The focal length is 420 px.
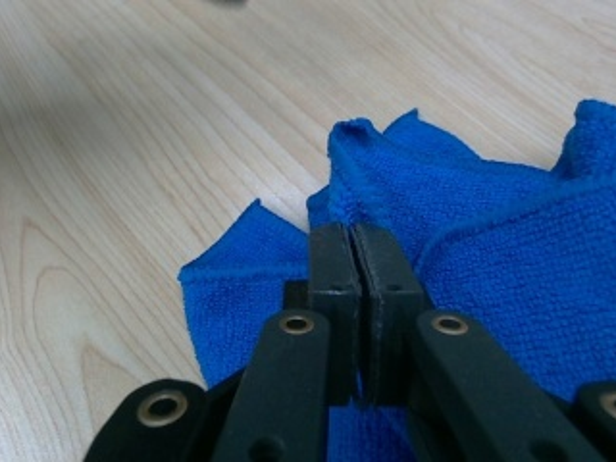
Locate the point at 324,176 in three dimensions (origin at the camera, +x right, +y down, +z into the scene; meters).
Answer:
(0.007, -0.024, 0.181)

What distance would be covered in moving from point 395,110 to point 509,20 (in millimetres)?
92

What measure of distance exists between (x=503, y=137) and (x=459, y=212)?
78mm

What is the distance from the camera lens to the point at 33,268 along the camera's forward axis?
0.17m

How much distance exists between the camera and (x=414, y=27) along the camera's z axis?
229mm

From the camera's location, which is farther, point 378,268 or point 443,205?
point 443,205

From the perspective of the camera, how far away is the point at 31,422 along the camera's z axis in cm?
14.0

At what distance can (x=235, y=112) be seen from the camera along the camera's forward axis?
208 mm

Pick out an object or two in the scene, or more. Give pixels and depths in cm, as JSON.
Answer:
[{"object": "cloth", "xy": [530, 251], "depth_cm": 10.2}]

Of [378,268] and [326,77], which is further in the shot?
[326,77]

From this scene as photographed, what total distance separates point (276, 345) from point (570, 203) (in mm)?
83

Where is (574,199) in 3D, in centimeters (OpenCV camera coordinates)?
(6.6, -0.8, 10.2)

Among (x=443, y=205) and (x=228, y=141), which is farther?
(x=228, y=141)

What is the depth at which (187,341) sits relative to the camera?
14.6 cm

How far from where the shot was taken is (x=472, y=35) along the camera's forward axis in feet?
0.72

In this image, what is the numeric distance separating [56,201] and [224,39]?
12.9cm

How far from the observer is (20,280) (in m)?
0.17

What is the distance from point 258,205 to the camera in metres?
0.17
